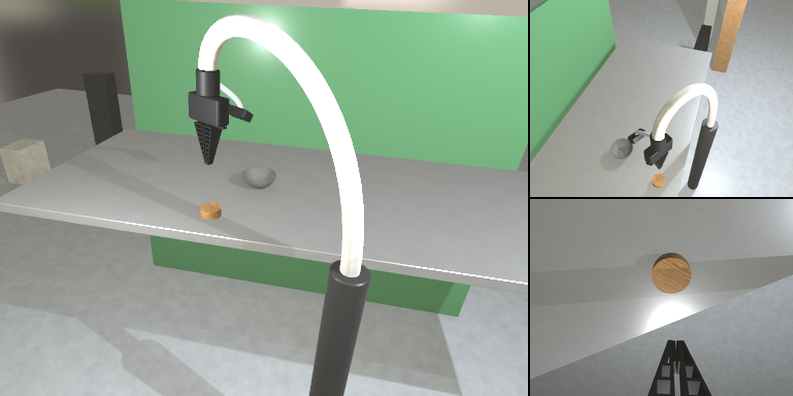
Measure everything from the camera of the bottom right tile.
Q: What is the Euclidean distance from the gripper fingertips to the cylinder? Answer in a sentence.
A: I'd put it at 132 mm.
